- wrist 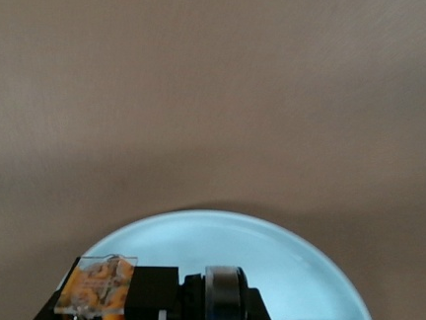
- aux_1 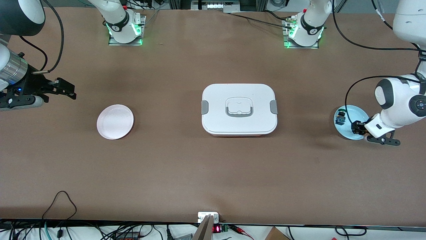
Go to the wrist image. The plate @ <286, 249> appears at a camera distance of 209 mm.
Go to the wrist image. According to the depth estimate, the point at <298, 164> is 208 mm from the camera.
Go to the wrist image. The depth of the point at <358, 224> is 213 mm.
